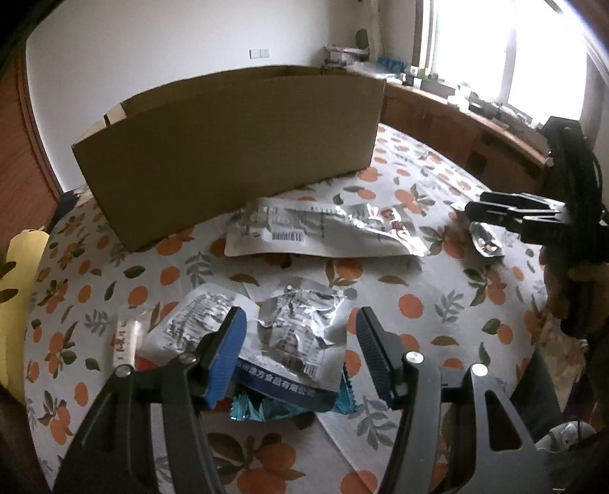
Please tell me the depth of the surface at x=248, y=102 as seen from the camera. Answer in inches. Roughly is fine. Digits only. 6
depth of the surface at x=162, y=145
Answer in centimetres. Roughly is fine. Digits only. 14
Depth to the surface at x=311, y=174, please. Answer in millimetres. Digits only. 248
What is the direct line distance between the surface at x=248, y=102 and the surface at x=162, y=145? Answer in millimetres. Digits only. 75
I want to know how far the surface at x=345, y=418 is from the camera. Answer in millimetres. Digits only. 109
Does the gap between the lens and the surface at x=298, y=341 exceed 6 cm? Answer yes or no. yes
